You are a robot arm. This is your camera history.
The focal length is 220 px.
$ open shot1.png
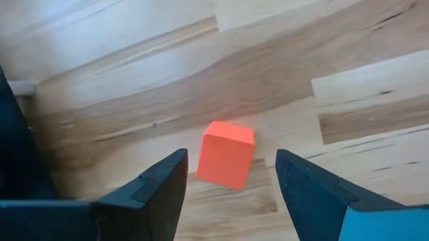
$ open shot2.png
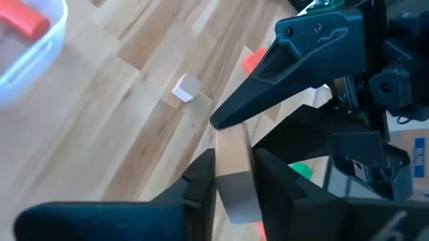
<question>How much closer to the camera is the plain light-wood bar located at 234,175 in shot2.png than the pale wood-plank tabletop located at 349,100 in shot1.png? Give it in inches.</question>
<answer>1.9 inches.</answer>
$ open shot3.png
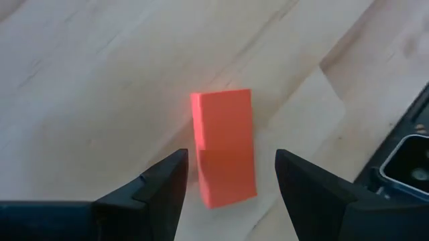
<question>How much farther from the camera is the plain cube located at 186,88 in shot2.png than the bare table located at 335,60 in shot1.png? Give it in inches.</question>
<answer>7.4 inches.</answer>
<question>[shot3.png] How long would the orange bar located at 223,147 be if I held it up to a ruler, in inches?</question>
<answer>2.4 inches.</answer>
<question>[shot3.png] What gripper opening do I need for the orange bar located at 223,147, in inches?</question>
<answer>1.2 inches.</answer>
